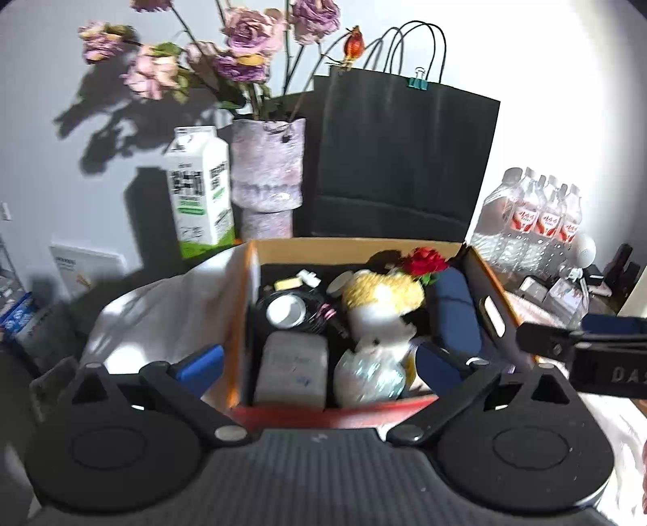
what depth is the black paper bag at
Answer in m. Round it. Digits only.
0.41
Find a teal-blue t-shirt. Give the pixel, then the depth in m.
no teal-blue t-shirt in this image
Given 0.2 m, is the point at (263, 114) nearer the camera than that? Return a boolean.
false
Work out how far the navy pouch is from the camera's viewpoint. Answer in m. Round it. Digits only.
0.34
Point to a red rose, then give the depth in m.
(425, 261), 0.35 m
